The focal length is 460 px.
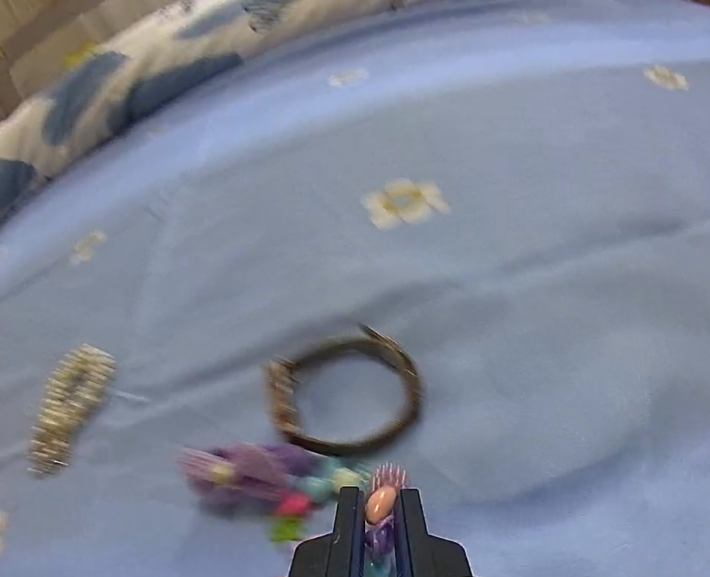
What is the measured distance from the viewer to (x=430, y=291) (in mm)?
217

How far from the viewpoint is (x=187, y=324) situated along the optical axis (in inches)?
10.31

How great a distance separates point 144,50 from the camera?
2.387 feet

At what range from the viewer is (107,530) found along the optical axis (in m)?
0.171

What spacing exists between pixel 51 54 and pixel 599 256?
1887 millimetres

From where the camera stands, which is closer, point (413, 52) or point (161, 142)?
point (413, 52)

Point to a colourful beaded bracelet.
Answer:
(382,518)

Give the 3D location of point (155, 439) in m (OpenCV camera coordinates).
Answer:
(-0.099, 0.070, 0.205)

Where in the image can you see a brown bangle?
(344, 395)

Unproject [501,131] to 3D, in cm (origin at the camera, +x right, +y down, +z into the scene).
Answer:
(10.6, -12.1, 32.1)

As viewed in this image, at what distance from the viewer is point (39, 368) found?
300 mm

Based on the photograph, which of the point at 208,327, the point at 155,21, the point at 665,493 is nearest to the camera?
the point at 665,493

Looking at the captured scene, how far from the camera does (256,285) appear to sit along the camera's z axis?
0.873ft

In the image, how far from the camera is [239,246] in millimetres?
305

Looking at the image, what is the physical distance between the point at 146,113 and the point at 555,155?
0.736 metres

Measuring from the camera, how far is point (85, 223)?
19.07 inches

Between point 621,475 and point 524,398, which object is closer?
point 621,475

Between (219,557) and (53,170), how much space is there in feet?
2.918

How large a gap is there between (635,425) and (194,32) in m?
0.854
